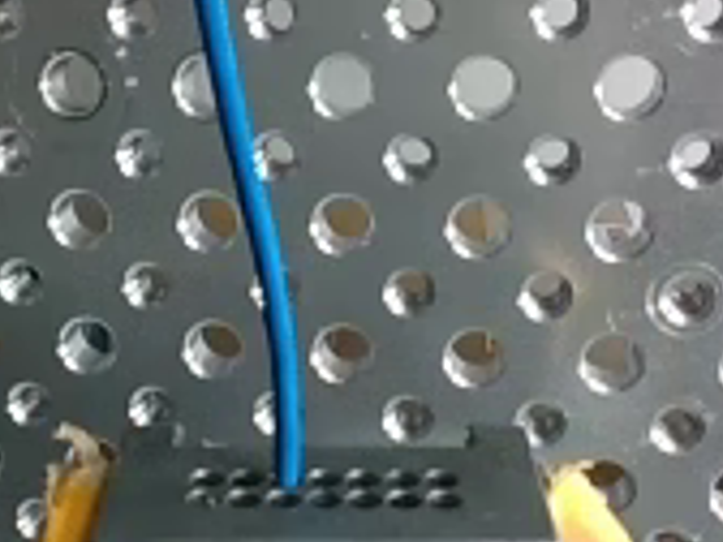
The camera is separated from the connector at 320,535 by 12.3 cm.
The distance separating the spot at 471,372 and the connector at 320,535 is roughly 7.8 cm.
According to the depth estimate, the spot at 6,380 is 20.2 cm from the camera.
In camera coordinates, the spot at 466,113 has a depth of 18.7 cm.
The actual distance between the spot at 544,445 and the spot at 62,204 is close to 8.2 cm.
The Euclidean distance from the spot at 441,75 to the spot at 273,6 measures 2.7 cm.
